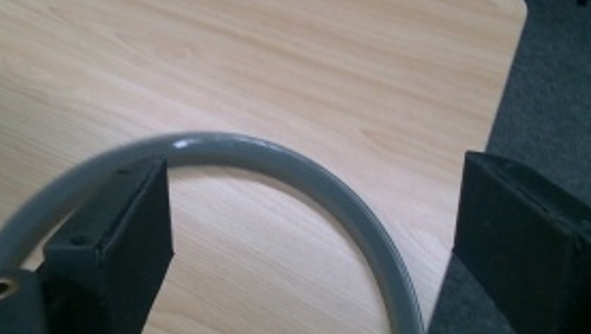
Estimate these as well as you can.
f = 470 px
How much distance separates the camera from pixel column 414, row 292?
roughly 0.250 m

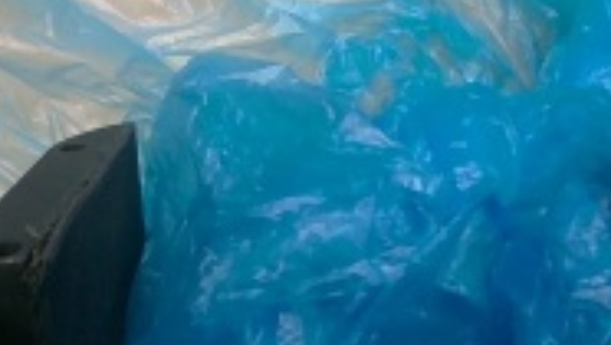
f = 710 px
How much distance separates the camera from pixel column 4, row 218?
roughly 0.079 m

